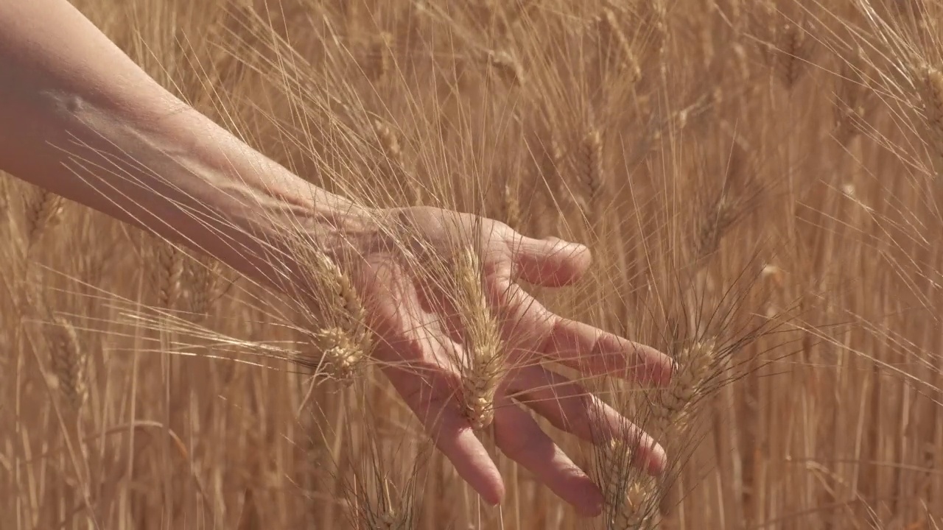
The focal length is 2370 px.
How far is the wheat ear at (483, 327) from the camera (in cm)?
109.1
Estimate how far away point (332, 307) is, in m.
1.093
